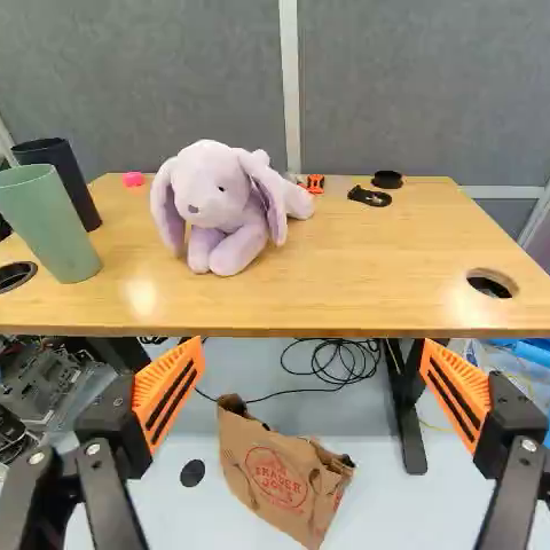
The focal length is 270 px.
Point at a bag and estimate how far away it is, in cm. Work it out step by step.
Pixel: (281, 479)
Opposite edges: (218, 449), (337, 507)
Size in the image = sqrt((337 - 218)^2 + (507 - 449)^2) = 132 px
Real size ≈ 33.0 cm
Depth = focal length * real size / size in the image = 270 * 33.0 / 132 = 67.5 cm
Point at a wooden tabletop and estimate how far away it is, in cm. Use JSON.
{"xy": [352, 280], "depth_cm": 45.7}
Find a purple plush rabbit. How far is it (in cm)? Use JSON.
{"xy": [219, 205], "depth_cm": 38.5}
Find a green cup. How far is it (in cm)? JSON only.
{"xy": [45, 224], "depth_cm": 36.9}
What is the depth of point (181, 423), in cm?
95.5
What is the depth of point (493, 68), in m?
0.693
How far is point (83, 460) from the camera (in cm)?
9.6
